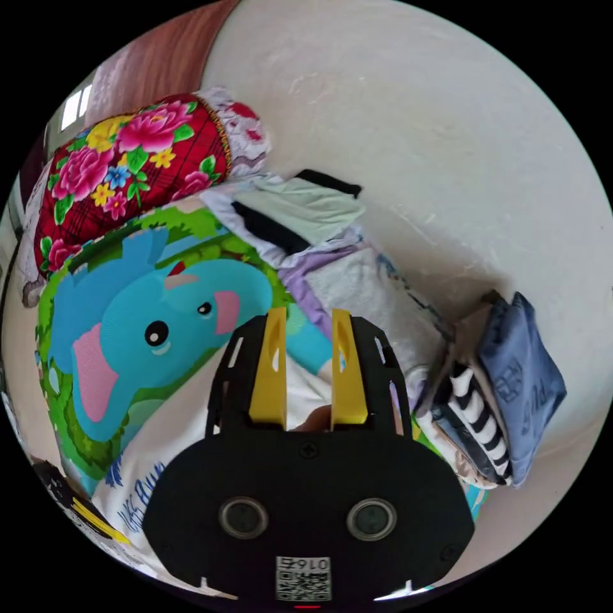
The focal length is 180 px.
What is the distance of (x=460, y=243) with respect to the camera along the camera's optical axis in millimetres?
432

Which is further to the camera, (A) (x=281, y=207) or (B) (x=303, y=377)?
(A) (x=281, y=207)

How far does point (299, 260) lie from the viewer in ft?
1.448

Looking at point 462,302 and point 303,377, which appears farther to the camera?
point 462,302

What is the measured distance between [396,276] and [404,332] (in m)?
0.307

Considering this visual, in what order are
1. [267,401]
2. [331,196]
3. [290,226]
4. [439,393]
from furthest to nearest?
[331,196], [290,226], [439,393], [267,401]

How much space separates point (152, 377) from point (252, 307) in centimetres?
26.1

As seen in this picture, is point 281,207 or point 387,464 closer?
point 387,464

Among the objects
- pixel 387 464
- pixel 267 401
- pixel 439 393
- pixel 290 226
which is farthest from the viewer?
pixel 290 226

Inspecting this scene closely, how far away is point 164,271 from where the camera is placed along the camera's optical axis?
358 mm

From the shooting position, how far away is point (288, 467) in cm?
4.0

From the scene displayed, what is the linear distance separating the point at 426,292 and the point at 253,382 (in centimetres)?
73.1

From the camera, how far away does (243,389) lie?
67mm

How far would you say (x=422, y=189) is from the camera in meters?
0.421

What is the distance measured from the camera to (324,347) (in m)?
0.402

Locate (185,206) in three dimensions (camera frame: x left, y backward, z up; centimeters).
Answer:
(43.2, -47.6, 37.1)

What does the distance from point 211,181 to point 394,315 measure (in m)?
0.800

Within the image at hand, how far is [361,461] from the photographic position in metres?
0.041

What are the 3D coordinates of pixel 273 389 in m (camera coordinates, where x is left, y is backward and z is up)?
(0.014, -0.068, -0.031)

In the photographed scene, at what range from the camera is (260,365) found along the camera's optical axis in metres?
0.077

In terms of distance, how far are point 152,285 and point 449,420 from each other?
0.784m

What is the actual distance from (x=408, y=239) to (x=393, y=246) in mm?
68

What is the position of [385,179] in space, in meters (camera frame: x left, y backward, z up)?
(-0.260, -0.474, 0.450)
